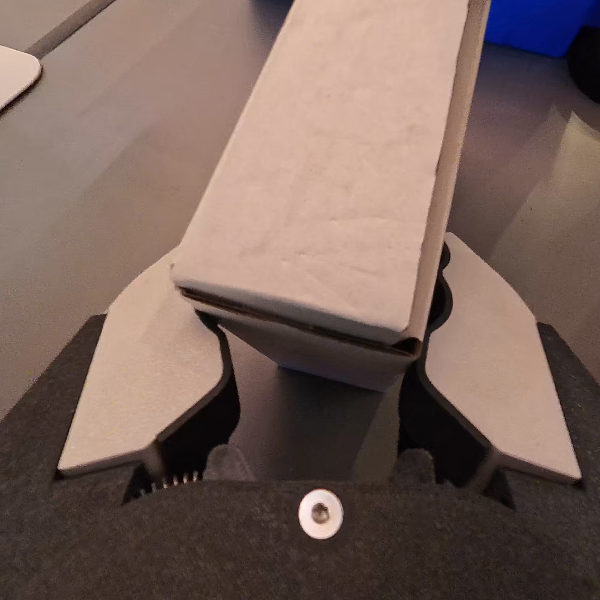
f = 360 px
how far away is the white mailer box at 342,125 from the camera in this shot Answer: about 0.075 metres
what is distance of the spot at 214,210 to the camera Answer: about 0.076 metres
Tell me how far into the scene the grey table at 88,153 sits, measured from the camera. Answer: about 0.244 metres
